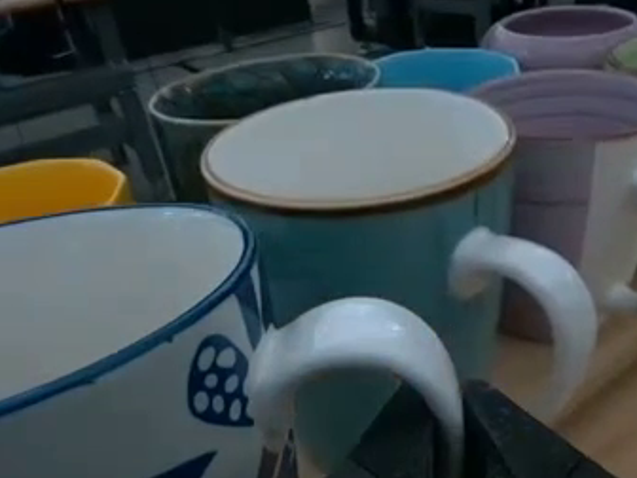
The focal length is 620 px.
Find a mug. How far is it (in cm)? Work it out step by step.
Location: (363, 175)
Opposite edges: (206, 148), (582, 285)
Size in pixels = sqrt((582 - 206)^2 + (285 - 148)^2) = 400 px
Actual size ≈ 11.4 cm
Distance = focal length * actual size / size in pixels = 620 * 11.4 / 400 = 17.7 cm
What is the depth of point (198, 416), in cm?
8.2
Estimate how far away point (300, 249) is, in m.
0.15
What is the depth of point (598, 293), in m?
0.25
